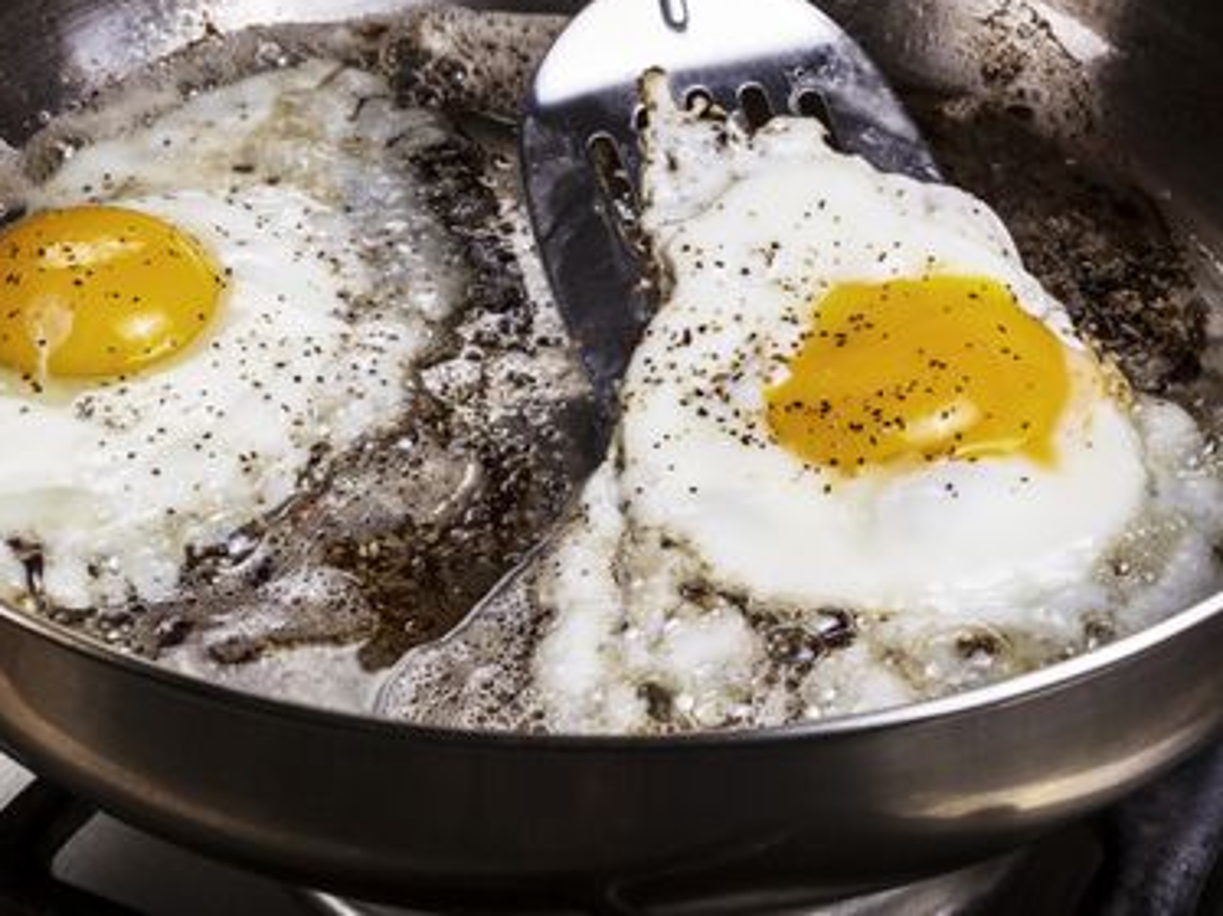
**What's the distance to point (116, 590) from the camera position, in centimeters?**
48.1 centimeters

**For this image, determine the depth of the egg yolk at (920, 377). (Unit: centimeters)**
48.5 centimeters

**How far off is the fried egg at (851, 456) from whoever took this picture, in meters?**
0.481 meters

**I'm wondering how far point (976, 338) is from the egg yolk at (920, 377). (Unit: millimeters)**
13 millimeters

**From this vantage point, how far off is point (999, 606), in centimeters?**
46.6 centimeters

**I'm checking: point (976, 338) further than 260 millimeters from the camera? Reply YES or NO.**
YES

